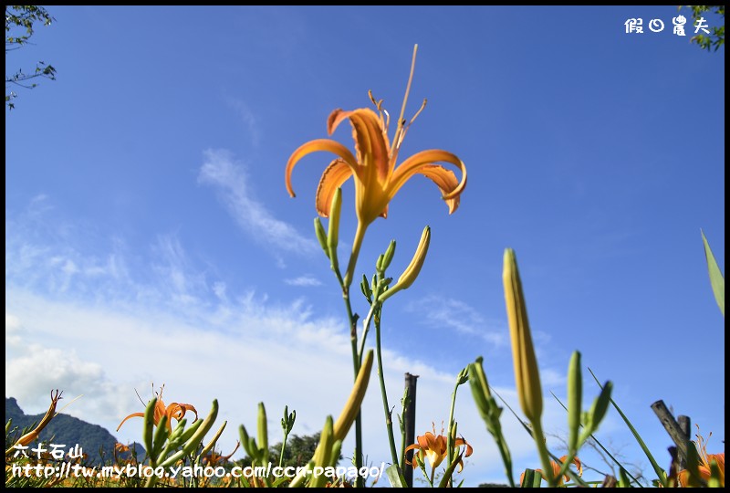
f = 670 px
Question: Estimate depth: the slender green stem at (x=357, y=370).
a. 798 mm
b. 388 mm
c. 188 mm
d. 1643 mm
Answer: b. 388 mm

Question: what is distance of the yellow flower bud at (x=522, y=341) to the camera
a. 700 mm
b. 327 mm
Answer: b. 327 mm

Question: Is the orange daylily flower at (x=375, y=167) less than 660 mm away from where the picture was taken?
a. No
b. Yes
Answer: b. Yes

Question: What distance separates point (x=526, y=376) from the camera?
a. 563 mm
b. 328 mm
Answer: b. 328 mm

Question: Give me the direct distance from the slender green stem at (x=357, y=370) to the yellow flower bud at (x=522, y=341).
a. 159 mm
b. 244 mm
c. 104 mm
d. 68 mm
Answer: c. 104 mm

